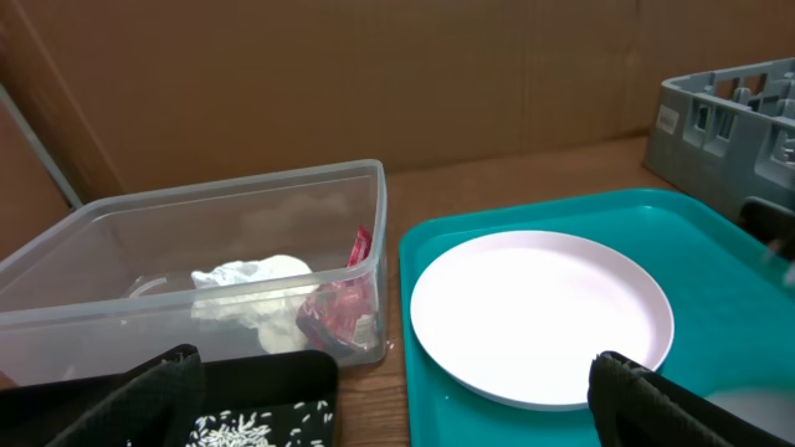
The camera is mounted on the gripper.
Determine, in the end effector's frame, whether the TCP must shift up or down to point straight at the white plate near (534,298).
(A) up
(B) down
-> (B) down
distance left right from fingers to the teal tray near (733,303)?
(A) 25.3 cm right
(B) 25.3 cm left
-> (A) 25.3 cm right
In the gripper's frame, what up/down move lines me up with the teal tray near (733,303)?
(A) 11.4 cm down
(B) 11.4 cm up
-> (A) 11.4 cm down
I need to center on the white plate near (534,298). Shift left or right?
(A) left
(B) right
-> (B) right
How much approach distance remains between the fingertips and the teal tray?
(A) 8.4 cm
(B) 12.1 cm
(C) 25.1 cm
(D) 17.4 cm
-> (D) 17.4 cm
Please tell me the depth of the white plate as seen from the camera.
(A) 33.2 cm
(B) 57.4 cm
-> (A) 33.2 cm
